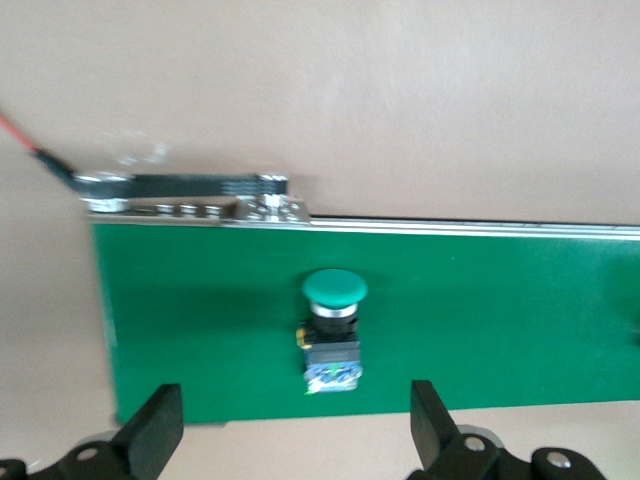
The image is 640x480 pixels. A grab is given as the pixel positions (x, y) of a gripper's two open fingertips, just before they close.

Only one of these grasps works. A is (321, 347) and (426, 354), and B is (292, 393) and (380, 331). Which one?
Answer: B

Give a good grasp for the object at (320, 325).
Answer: [[284, 331], [371, 330]]

